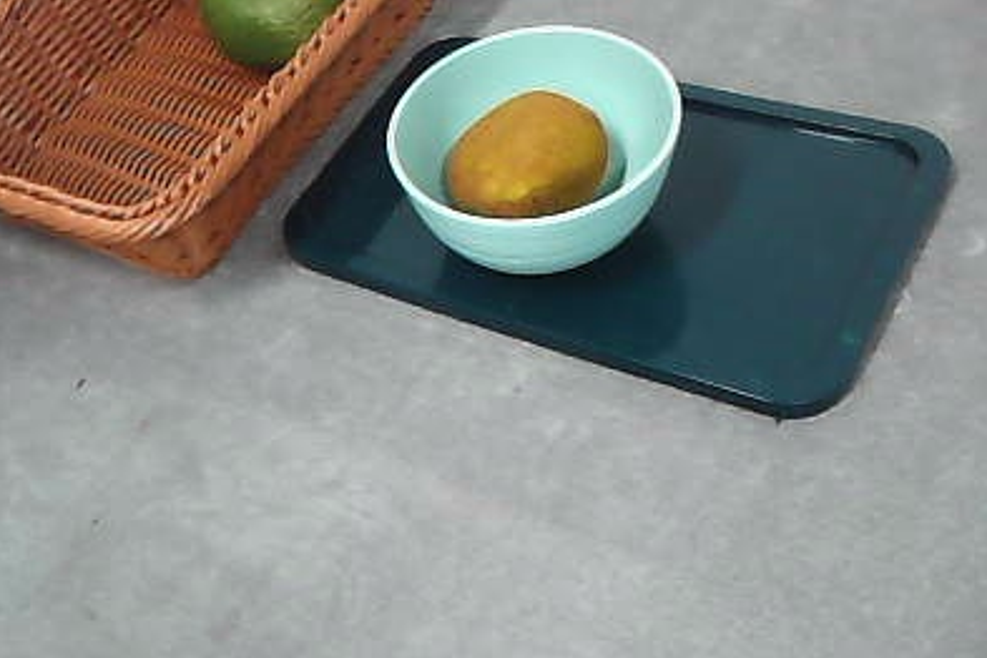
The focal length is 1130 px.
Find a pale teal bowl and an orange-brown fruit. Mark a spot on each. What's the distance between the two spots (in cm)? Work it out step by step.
Pale teal bowl: at (581, 234), depth: about 44.5 cm
Orange-brown fruit: at (528, 156), depth: about 46.3 cm
Gap across the image: about 4.1 cm
Depth gap = 46.3 - 44.5 = 1.8 cm
Distance = sqrt(gap across the image^2 + depth gap^2) = sqrt(4.1^2 + 1.8^2) = 4.5 cm
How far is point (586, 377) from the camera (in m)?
0.463
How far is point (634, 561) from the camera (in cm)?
41.1
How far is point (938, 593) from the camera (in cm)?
38.5
